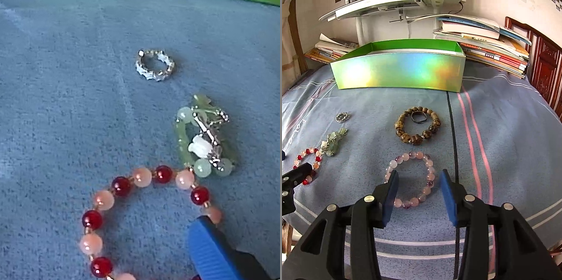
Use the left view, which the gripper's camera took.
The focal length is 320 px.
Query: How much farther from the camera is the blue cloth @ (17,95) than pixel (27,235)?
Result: roughly 41 millimetres
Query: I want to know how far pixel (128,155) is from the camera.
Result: roughly 144 millimetres
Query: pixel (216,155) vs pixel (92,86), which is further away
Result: pixel (92,86)
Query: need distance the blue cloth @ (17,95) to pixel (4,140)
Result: roughly 29 millimetres
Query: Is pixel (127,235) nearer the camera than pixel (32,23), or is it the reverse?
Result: pixel (127,235)
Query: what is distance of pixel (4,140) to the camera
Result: roughly 137 millimetres
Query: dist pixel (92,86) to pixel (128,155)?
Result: roughly 46 millimetres
